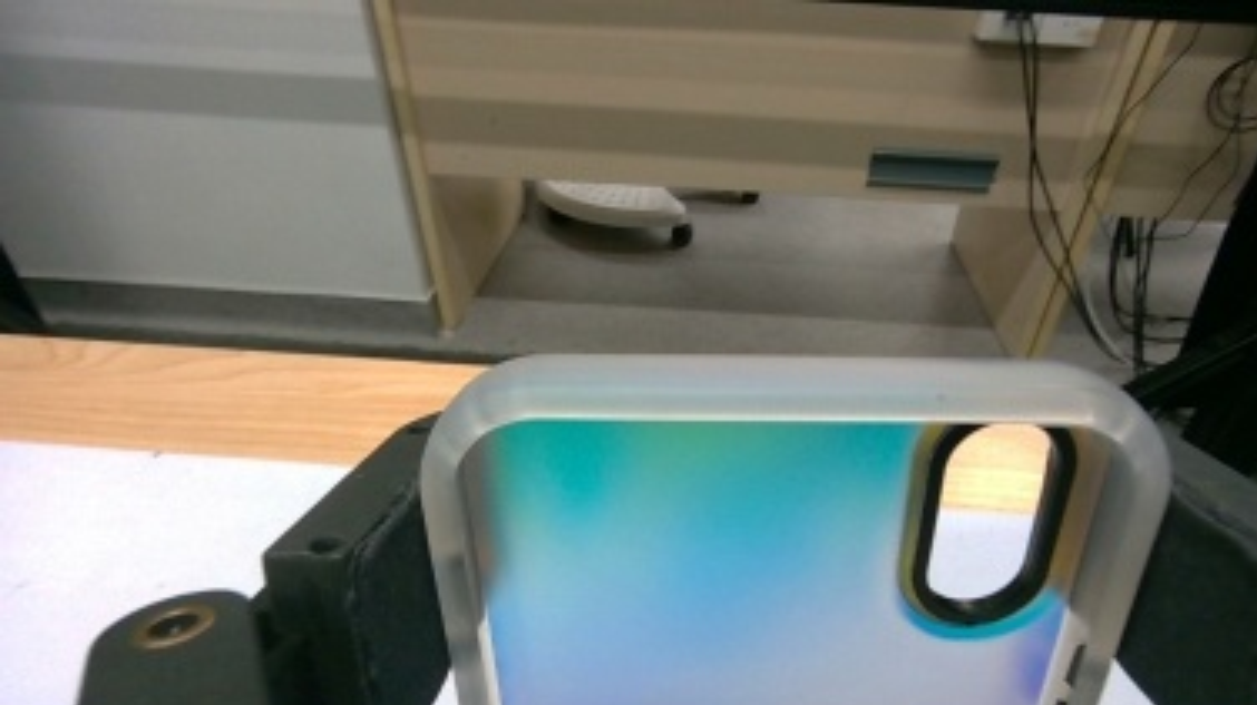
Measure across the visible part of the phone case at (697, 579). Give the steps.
True size ≈ 7.5 cm
Edges: (439, 579), (1138, 579)
Size in the image = 1138 − 439 = 699 px
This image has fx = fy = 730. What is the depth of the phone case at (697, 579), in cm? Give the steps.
Distance = focal length × true size / size in the image = 730 × 7.5 / 699 = 7.8 cm
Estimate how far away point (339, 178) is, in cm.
128.7
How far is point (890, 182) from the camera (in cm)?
125.3
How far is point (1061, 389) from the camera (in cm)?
7.0
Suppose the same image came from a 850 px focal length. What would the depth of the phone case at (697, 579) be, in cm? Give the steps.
Distance = focal length × true size / size in the image = 850 × 7.5 / 699 = 9.1 cm
